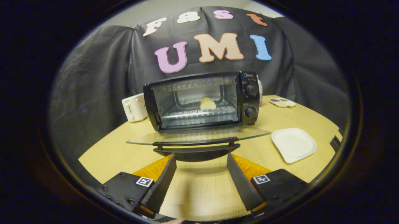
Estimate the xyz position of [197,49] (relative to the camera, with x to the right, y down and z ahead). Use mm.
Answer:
(-31, -572, 608)

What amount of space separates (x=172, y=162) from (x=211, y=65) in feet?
2.438

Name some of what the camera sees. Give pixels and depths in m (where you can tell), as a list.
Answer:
- handle (197,154): 0.132 m
- toaster oven (202,101)

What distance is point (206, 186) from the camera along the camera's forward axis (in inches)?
5.40

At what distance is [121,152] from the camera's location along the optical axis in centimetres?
23.8

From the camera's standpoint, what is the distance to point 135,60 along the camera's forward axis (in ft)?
2.238

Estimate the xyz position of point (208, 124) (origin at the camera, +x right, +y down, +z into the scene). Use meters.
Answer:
(0.019, 0.030, 0.319)

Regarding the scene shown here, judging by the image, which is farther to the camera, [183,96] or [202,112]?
[183,96]

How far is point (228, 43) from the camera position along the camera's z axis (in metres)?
0.550

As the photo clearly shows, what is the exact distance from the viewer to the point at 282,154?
162 mm

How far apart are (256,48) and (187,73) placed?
62.2cm

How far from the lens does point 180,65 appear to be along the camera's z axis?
68.6 cm

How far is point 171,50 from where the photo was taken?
0.631 m

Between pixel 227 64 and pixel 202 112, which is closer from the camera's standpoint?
pixel 202 112

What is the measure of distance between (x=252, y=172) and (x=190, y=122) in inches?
10.96

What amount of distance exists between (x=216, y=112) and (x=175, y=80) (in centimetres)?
17.5

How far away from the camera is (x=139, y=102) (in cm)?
47.4

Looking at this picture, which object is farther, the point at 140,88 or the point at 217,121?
the point at 140,88
